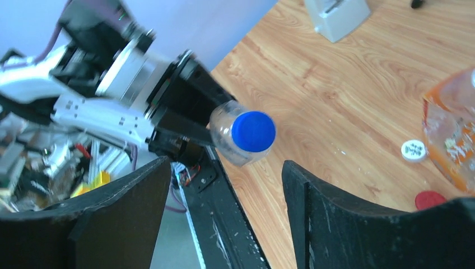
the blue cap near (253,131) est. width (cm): 3
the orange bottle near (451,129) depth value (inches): 10
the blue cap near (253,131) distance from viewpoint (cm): 17
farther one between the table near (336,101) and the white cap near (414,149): table
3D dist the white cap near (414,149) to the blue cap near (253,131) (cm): 29
